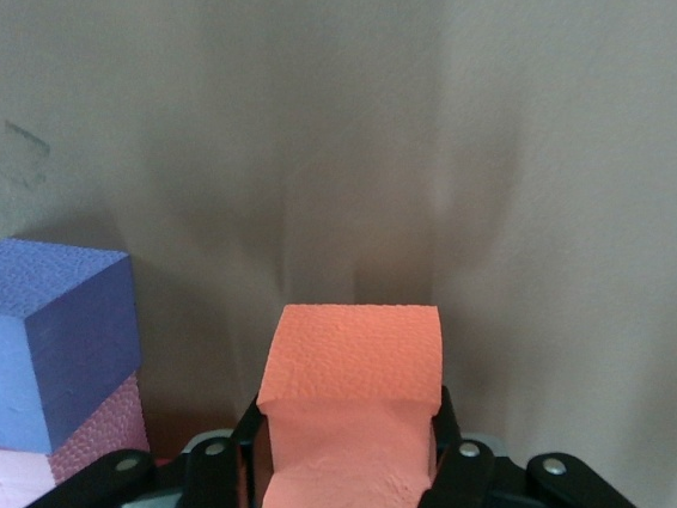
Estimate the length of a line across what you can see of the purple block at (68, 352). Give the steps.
Physical span ≈ 7.9 cm
Endpoints: (68, 246), (68, 438)
Span in the image = 438 − 246 = 192 px
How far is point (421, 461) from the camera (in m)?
0.138
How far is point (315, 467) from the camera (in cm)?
13.9
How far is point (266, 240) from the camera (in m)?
0.197
